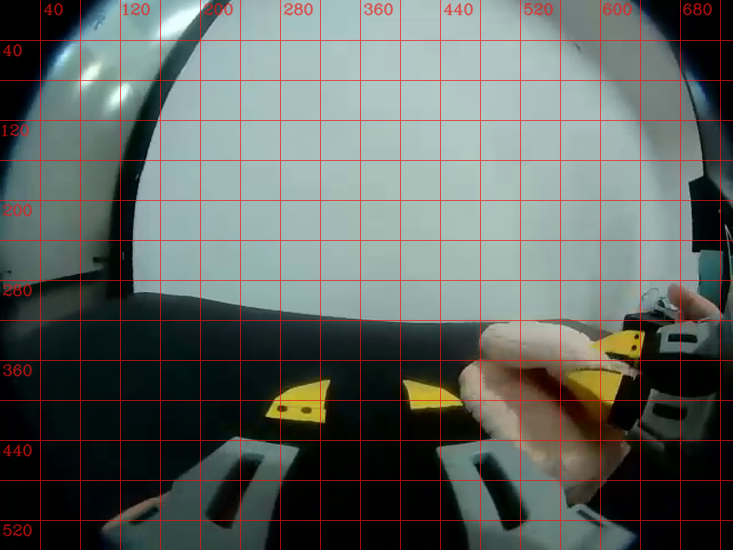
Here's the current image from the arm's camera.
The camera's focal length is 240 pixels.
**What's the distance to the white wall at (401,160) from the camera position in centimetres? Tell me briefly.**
Around 45.5 cm.

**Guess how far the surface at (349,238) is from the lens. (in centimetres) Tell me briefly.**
45.9 cm from the camera.

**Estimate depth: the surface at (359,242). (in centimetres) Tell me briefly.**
Roughly 46.3 cm.

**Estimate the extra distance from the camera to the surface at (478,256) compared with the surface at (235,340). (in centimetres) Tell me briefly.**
23.8 cm.

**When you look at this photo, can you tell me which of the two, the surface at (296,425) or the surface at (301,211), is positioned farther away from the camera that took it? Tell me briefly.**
the surface at (301,211)

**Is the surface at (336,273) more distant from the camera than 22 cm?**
Yes

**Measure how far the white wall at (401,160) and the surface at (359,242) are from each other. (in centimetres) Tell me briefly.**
approx 19.0 cm

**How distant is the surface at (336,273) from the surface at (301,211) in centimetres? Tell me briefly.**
About 13.6 cm apart.

